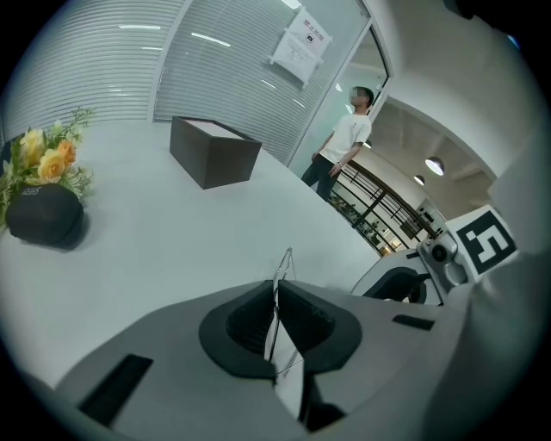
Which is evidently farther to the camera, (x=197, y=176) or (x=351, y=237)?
(x=351, y=237)

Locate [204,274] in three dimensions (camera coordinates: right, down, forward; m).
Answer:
(-0.078, 0.062, 0.127)

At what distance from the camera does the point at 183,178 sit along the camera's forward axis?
0.22 meters

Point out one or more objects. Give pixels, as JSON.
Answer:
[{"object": "person", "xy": [346, 142]}]

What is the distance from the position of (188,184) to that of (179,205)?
0.06 meters

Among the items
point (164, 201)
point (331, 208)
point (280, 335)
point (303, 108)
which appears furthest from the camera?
point (303, 108)

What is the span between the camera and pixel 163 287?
3.79 inches

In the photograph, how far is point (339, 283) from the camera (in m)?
0.19

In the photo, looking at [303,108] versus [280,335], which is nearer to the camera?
[280,335]

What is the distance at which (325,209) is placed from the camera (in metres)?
0.38

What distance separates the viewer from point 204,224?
0.17 m

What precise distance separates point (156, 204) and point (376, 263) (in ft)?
1.02

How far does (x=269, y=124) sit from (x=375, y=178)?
1721 mm

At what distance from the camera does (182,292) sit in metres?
0.10

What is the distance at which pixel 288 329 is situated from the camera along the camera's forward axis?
8.2 cm

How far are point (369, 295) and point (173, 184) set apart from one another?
1.076ft

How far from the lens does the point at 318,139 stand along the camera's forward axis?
1223 mm

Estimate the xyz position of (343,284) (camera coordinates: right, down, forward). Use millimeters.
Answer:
(116, 114, 194)
